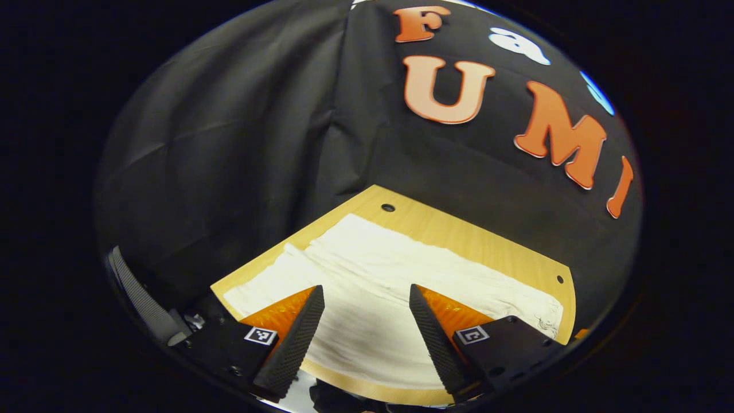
(1) How far does the light wooden table at pixel (458,230) lie from the point of view of this shot? Answer in a sentence.
Solution: The distance from the camera to the light wooden table at pixel (458,230) is 668 millimetres.
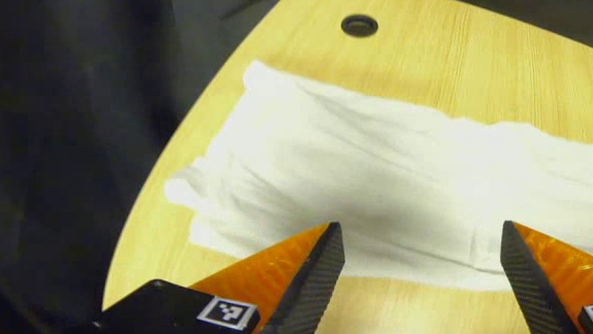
(2) How far does pixel (354,199) lie from the point of view of this shot? Answer in a sentence.
Solution: The distance from the camera to pixel (354,199) is 360 millimetres.
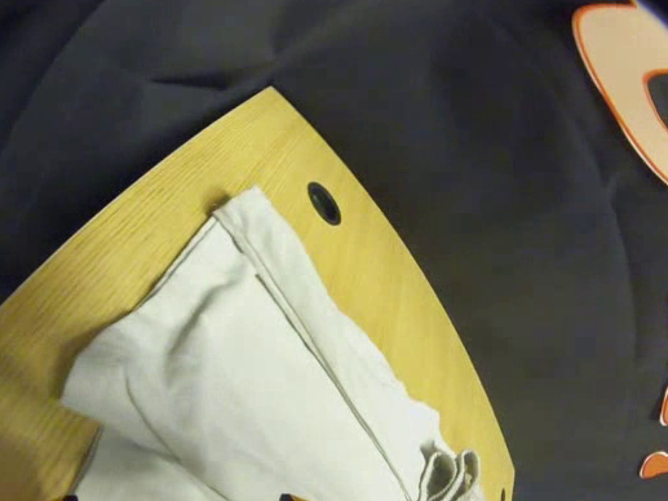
(3) How far does the white trousers at pixel (248,404) lie from the point of view of this shot? Answer in a sentence.
Solution: The distance from the camera to the white trousers at pixel (248,404) is 286 millimetres.
